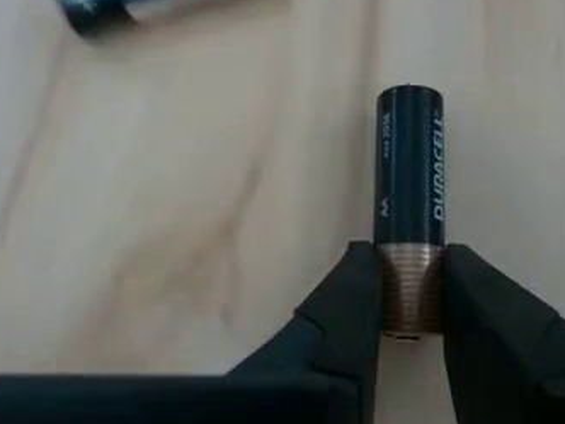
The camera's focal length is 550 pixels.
[request] Which way, right or left, is the wrong direction to pan the camera to centre the Duracell battery near [410, 147]?
[reply] left
[request] If a pan meant to centre the Duracell battery near [410, 147] went the right way but far too far, which edge of the view would the Duracell battery near [410, 147] drift toward, left or right?
[reply] left
